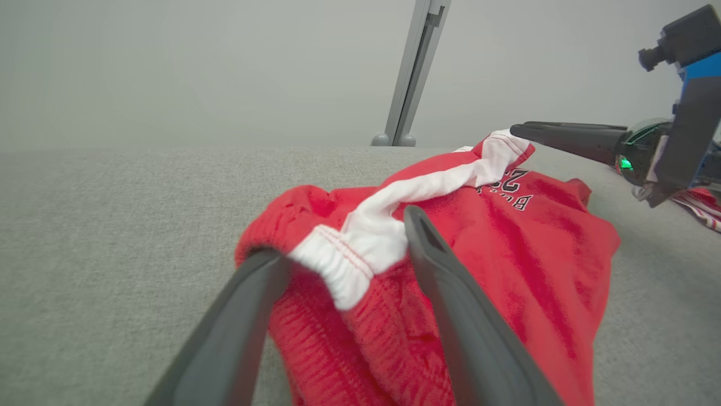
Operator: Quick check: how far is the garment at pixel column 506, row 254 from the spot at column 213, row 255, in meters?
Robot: 0.192
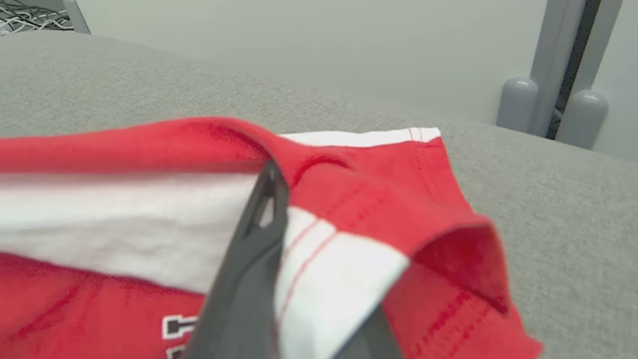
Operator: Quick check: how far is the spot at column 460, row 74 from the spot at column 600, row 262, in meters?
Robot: 0.387
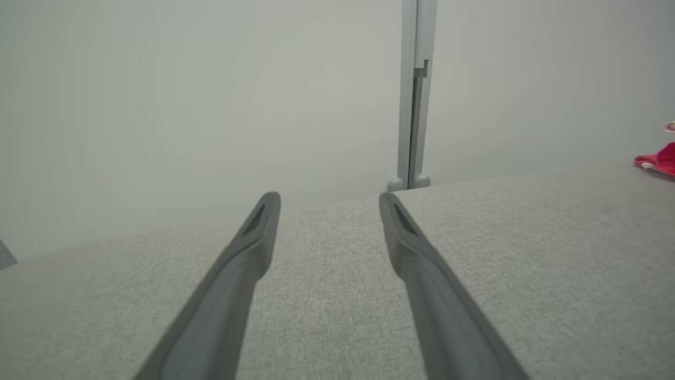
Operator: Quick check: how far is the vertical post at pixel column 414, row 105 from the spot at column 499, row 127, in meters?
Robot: 0.226
